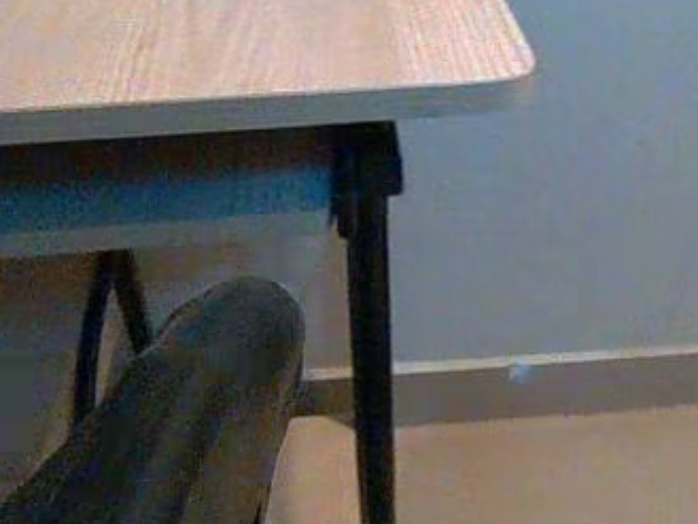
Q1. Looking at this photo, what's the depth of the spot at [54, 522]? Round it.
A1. Approximately 0.06 m.

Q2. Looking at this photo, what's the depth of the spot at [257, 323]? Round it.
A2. Approximately 0.09 m.

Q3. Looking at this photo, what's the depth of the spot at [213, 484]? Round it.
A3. Approximately 0.07 m.

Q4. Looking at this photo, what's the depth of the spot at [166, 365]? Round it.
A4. Approximately 0.08 m.

